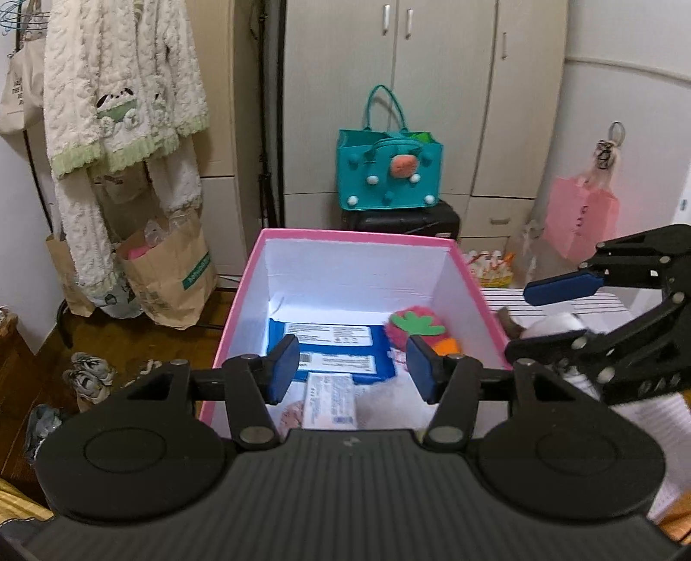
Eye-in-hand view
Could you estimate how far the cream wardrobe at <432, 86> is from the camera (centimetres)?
88.9 cm
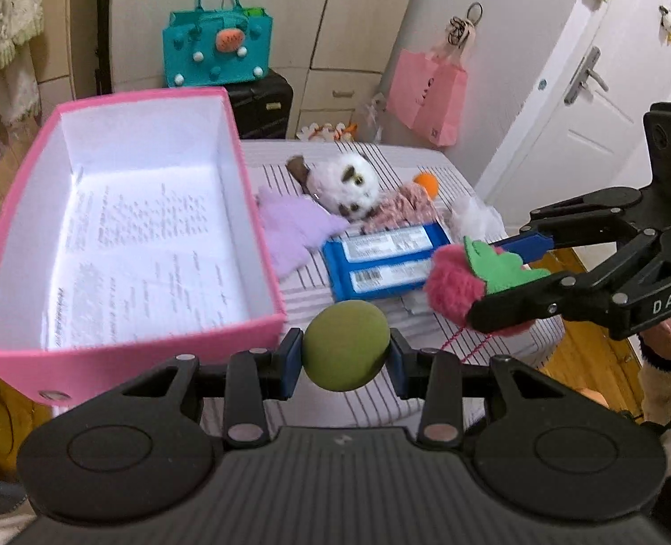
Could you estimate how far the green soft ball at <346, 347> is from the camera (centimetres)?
13.1 cm
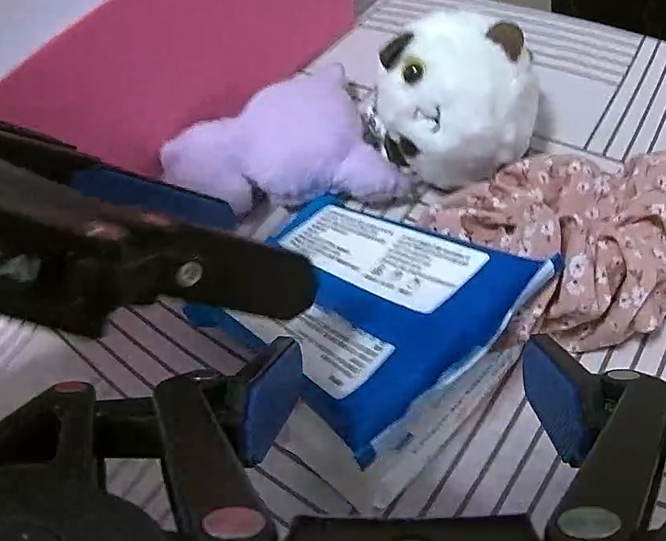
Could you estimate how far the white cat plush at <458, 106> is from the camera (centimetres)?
22.1 cm
